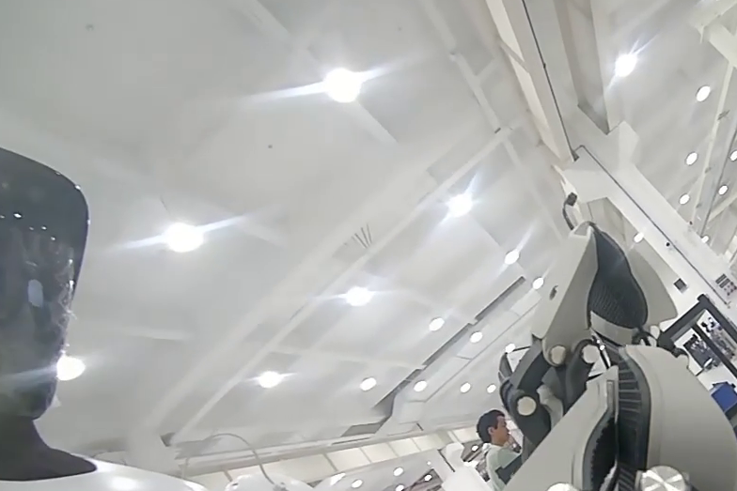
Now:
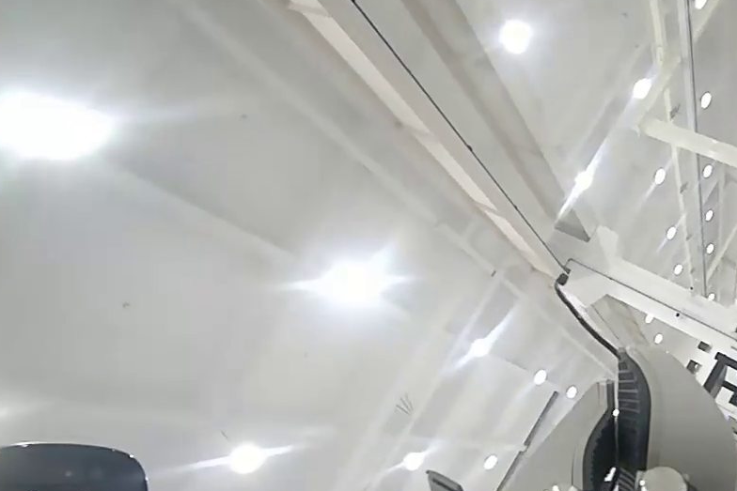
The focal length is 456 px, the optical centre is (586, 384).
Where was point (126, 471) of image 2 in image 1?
[68, 203]
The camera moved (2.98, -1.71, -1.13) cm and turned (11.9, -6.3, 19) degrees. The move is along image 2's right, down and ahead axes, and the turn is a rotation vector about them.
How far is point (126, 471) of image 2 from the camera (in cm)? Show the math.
Same point in image 1: (68, 203)
Lens distortion: too large to triangulate
Depth ≈ 40.7 cm
